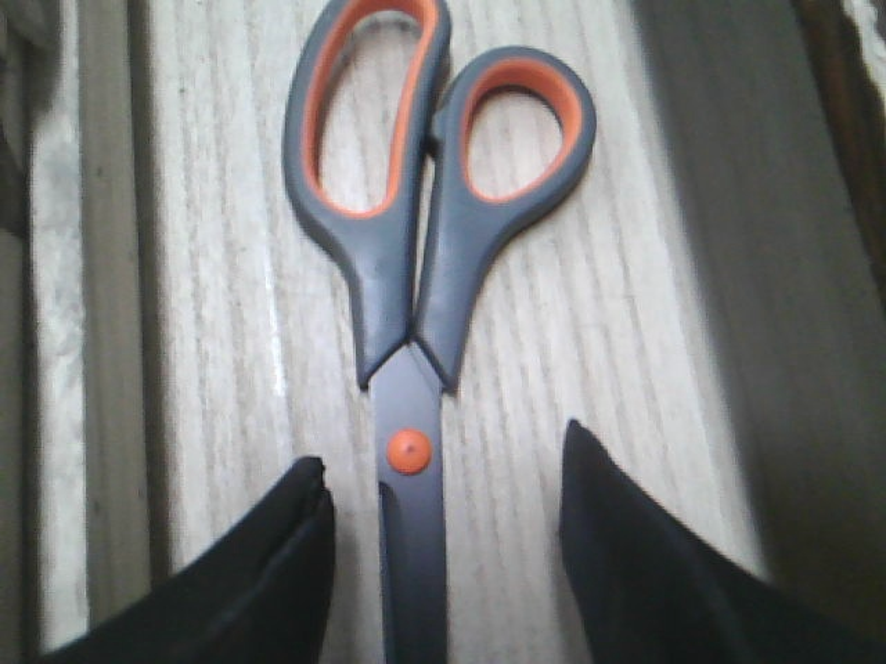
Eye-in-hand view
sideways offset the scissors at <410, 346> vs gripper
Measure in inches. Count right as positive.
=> -0.4
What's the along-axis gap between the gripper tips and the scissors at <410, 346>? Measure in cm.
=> 5.0
